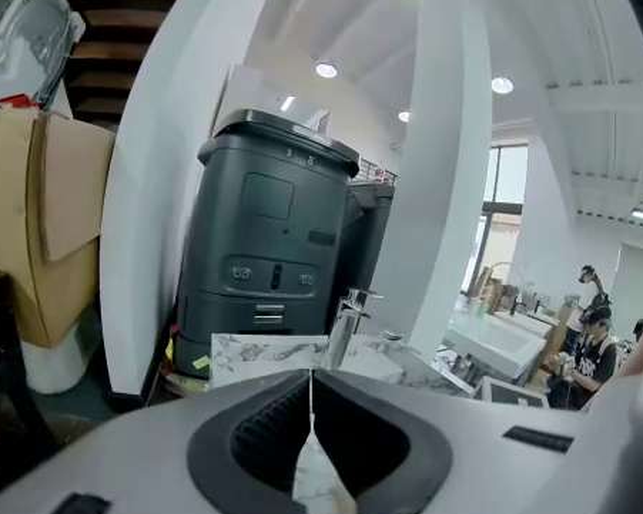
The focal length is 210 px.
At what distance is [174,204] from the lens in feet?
2.659

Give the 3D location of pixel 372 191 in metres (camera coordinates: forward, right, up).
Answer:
(1.052, 0.259, 0.330)

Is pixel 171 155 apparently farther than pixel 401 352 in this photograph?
Yes

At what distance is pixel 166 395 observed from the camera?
57.8cm

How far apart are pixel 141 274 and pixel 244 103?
5.064 feet

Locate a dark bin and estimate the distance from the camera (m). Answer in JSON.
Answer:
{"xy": [267, 254], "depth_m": 0.663}

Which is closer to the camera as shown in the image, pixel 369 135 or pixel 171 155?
pixel 171 155

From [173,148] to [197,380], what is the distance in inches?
32.53

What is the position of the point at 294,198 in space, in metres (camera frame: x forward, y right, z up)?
(0.672, -0.085, 0.187)

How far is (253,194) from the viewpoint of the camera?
0.610 metres

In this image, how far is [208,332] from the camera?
622 millimetres

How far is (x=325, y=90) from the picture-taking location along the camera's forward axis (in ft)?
13.041

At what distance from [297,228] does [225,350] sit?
0.467m

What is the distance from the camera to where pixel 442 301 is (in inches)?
24.90

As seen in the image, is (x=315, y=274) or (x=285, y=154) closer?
(x=285, y=154)

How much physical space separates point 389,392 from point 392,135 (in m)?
5.474

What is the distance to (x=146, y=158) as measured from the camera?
15.94 inches

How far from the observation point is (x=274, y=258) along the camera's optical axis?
2.223 ft
